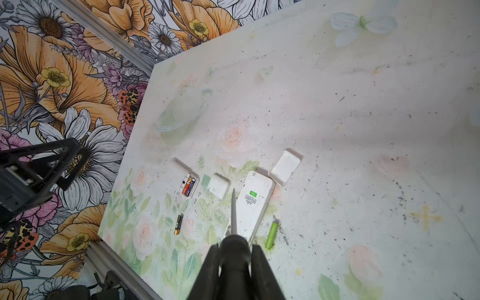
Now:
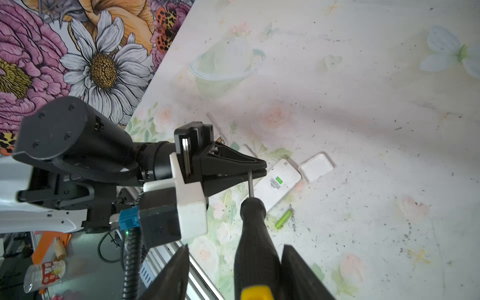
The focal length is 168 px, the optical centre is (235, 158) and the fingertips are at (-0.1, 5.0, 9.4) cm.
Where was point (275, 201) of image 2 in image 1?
[256, 218]
